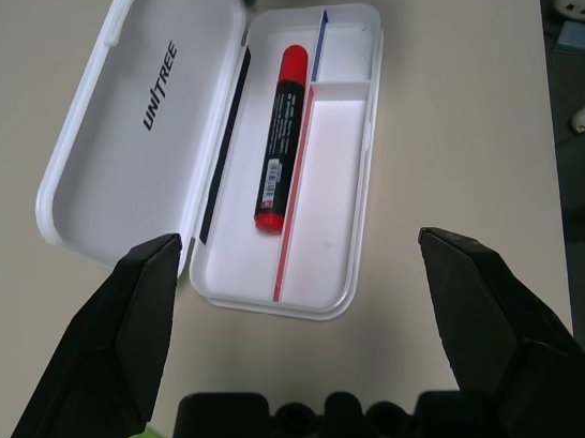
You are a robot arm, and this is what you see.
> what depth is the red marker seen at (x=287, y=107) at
around 249 mm
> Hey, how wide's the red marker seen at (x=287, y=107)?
around 17 mm
